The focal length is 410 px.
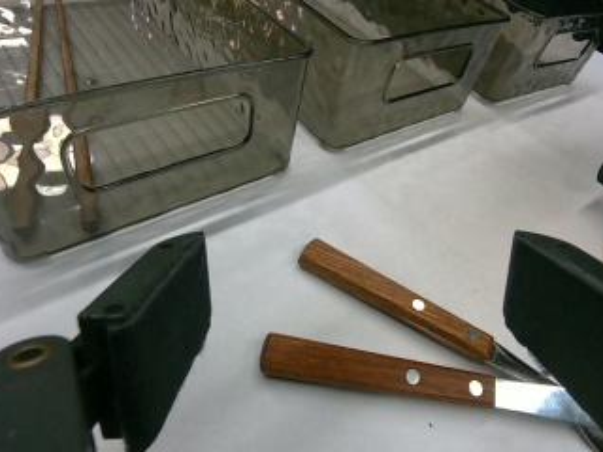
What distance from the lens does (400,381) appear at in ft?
0.541

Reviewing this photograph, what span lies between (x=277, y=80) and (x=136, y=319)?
6.13 inches

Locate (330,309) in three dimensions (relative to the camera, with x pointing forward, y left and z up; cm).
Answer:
(19.4, -1.4, -4.0)

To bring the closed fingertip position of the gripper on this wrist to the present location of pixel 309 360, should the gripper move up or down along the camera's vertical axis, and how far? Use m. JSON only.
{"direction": "down", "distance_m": 0.047}

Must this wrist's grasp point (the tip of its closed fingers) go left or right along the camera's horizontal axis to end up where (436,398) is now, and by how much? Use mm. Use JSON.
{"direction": "right", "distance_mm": 39}

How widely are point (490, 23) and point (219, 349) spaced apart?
269 mm

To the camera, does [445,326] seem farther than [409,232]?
No

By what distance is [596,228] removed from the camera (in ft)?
0.870

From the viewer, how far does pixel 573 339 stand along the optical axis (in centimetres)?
7.4

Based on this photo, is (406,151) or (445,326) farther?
(406,151)

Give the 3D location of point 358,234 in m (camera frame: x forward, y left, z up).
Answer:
(0.229, -0.033, -0.005)

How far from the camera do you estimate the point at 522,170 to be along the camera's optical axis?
0.296m

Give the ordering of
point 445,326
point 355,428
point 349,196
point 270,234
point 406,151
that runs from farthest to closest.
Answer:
point 406,151, point 349,196, point 270,234, point 445,326, point 355,428

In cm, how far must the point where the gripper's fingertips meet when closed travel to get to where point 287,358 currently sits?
7.3

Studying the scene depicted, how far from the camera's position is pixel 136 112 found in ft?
0.543

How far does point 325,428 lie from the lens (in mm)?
159

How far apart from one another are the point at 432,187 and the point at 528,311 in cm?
19.0

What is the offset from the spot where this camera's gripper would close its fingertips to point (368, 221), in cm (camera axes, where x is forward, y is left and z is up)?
(12.4, -2.3, 1.0)

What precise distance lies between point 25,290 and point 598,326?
20.2 centimetres

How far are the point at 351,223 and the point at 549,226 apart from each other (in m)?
0.136

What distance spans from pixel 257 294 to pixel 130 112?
0.095 m

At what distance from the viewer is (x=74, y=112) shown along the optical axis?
5.95 inches

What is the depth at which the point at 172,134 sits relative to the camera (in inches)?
7.88

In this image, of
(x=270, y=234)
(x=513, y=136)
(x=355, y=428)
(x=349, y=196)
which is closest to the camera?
(x=355, y=428)

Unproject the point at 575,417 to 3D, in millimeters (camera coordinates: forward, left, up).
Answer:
(167, -118, -82)

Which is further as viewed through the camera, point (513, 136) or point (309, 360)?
point (513, 136)

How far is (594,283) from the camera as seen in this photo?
0.069 m
